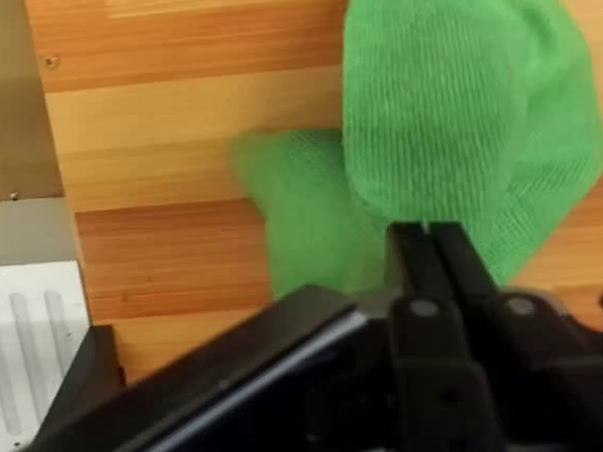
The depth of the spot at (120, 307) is 39 centimetres.
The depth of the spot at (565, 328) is 12 centimetres.
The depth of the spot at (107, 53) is 34 centimetres.
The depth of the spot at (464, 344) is 11 centimetres.
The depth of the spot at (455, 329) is 12 centimetres.
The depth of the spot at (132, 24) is 33 centimetres.
